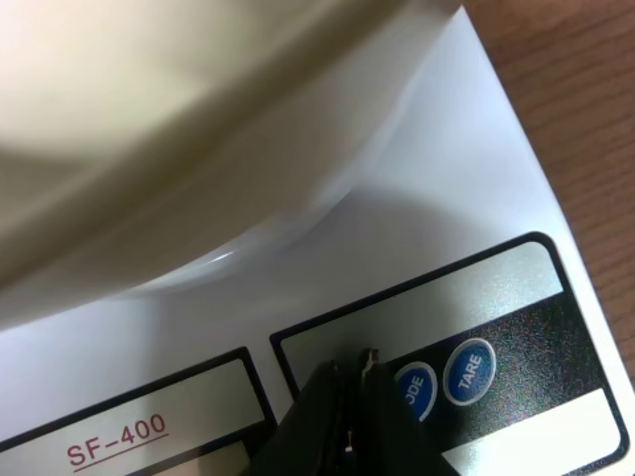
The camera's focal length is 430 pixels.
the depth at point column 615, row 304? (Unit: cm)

10.8 centimeters.

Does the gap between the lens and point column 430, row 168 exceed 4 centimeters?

Yep.

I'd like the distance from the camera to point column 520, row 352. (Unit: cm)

9.2 centimeters.

